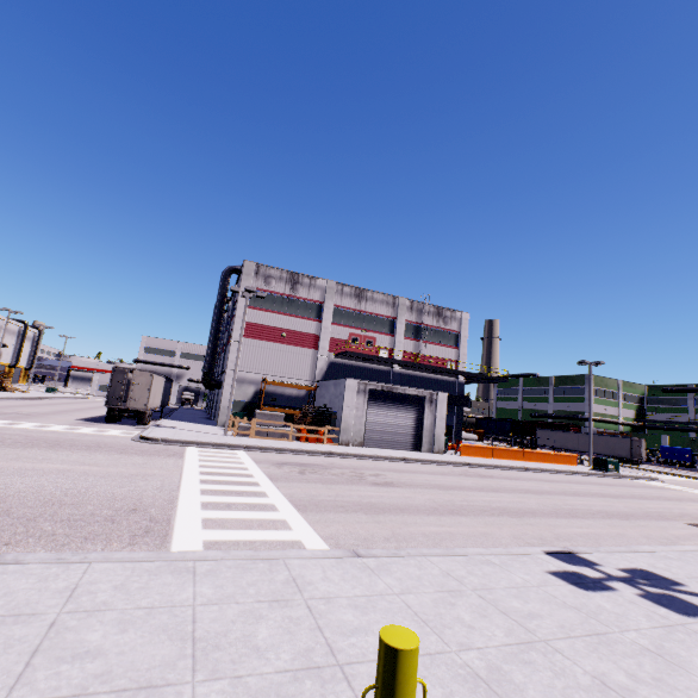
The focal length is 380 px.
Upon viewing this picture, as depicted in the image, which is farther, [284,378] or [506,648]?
[284,378]

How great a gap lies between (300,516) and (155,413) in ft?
134

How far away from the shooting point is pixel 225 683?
10.5 ft

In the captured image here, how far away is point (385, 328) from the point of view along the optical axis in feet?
129

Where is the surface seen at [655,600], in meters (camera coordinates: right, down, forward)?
(4.81, 3.96, 6.15)

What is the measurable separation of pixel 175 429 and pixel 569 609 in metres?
24.5

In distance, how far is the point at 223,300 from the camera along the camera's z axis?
38.4m

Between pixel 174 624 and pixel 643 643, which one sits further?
pixel 643 643

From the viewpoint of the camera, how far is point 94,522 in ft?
23.7

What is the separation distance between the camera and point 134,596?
433 cm

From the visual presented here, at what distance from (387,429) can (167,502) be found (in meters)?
21.8

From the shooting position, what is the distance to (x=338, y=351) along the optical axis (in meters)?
37.0

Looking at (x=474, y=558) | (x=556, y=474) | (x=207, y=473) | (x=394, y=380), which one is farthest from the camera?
(x=394, y=380)

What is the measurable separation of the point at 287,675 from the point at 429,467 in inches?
814

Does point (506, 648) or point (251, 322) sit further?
point (251, 322)

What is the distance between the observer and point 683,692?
3.90 metres

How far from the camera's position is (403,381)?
39283mm

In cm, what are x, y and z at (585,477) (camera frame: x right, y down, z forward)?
(1745, 948, 2874)

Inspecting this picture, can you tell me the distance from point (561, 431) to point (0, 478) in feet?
218

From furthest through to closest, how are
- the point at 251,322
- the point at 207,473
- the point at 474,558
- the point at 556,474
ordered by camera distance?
the point at 251,322 → the point at 556,474 → the point at 207,473 → the point at 474,558

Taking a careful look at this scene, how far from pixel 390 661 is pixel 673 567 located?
9306 millimetres

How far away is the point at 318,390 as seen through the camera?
3454cm

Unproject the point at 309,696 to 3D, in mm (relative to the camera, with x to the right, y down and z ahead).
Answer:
(-334, 2878, 3177)
